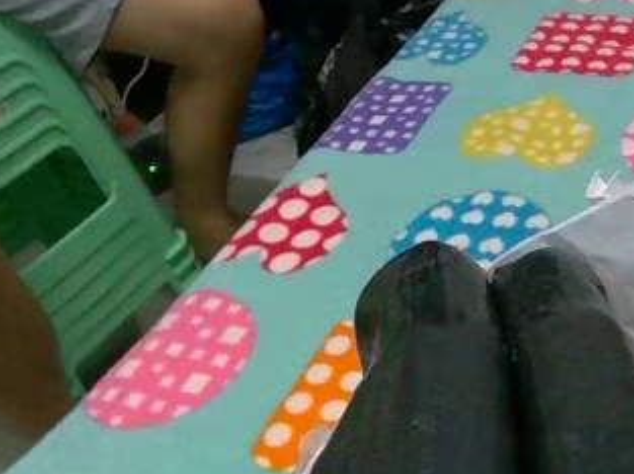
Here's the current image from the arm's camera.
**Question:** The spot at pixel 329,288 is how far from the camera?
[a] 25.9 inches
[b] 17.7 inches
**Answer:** [a] 25.9 inches

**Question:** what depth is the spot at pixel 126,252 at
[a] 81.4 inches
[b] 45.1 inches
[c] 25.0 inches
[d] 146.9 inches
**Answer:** [b] 45.1 inches

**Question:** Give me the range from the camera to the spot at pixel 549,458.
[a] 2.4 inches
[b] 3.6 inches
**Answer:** [a] 2.4 inches

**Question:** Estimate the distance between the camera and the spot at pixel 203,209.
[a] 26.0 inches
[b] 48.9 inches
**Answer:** [b] 48.9 inches

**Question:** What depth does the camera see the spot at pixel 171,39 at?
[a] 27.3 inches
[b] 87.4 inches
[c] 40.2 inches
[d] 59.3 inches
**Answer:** [c] 40.2 inches

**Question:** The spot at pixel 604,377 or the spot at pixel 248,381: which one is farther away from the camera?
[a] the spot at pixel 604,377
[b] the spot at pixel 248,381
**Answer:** [b] the spot at pixel 248,381

